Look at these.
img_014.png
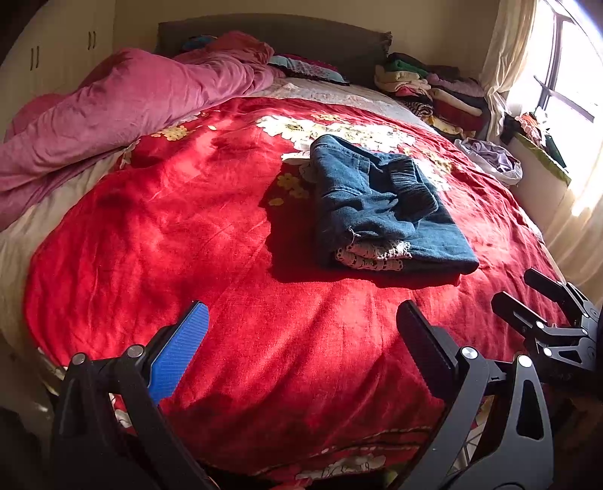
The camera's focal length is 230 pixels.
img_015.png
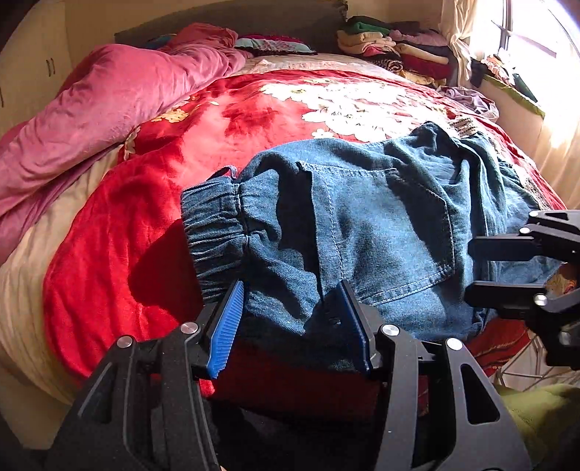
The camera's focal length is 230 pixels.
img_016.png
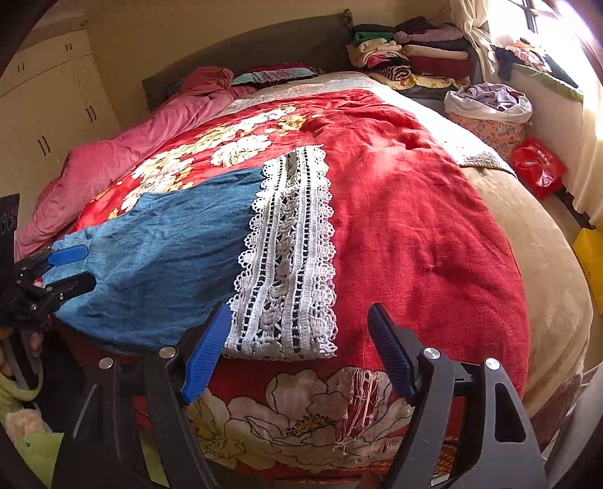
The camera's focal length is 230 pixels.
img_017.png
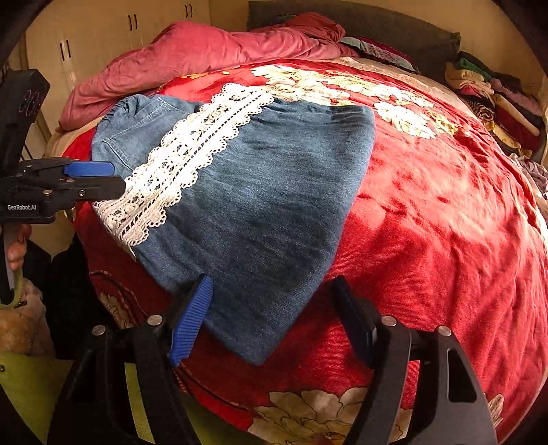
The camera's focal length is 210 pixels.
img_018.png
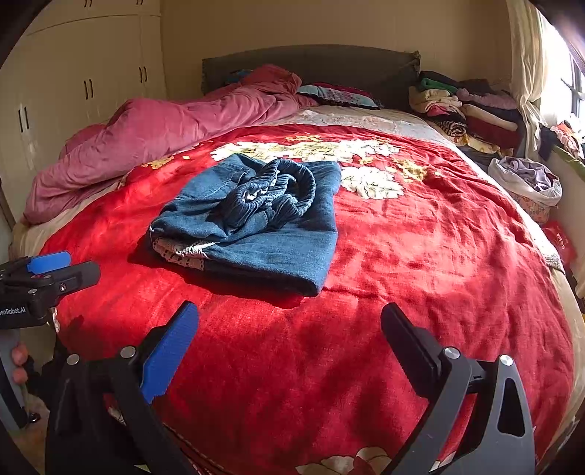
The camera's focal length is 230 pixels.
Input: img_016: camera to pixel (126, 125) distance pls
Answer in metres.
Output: 2.032 meters
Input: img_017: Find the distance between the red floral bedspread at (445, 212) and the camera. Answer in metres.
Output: 0.132 meters
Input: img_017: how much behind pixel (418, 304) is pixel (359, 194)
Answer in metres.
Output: 0.053 meters
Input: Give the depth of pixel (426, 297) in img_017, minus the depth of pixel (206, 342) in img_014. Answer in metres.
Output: -0.045 meters
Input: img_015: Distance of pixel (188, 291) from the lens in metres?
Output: 0.134 meters
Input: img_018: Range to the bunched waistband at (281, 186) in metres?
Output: 0.238 meters
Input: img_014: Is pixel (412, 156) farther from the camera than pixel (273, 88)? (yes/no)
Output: no
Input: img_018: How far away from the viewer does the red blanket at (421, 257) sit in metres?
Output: 0.205 meters
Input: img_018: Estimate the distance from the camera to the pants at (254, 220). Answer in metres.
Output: 0.216 meters
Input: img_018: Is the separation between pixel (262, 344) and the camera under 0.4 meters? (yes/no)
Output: yes
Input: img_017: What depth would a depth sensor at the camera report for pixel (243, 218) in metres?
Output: 0.132 meters
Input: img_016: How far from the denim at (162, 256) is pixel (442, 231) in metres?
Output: 0.246 meters
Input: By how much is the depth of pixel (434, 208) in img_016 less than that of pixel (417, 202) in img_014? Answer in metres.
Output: 0.027 meters
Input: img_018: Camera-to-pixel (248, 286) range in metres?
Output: 0.193 meters
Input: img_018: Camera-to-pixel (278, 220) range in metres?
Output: 0.229 meters
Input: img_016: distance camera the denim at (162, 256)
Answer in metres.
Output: 0.194 meters
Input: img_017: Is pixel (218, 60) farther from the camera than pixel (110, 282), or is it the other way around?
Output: pixel (218, 60)
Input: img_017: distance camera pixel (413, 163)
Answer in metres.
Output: 0.167 meters
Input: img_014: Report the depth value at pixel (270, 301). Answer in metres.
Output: 0.169 meters
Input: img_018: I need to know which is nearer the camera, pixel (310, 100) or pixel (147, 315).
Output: pixel (147, 315)
